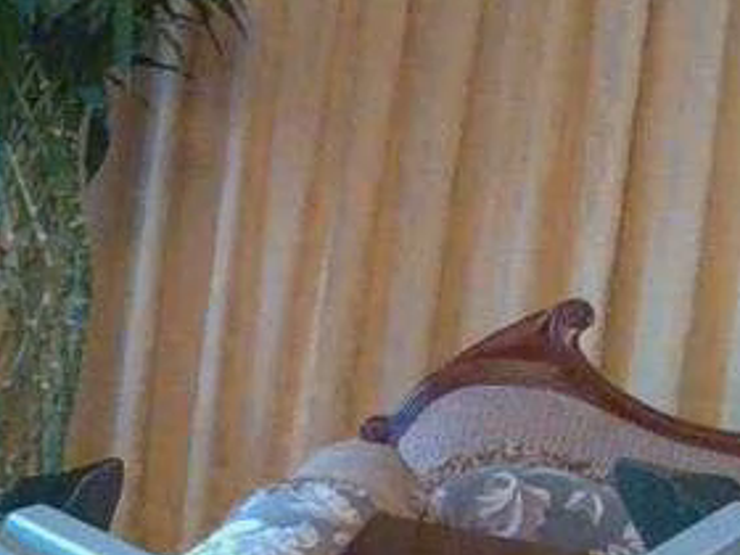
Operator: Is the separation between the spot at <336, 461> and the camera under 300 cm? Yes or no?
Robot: yes
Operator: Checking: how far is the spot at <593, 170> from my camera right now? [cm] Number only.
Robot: 231.8
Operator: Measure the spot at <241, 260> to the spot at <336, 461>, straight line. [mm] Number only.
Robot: 855
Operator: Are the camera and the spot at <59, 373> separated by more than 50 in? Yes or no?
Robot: yes
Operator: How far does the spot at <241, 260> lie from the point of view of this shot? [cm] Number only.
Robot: 249.2
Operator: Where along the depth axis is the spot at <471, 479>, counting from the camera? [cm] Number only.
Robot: 160.5
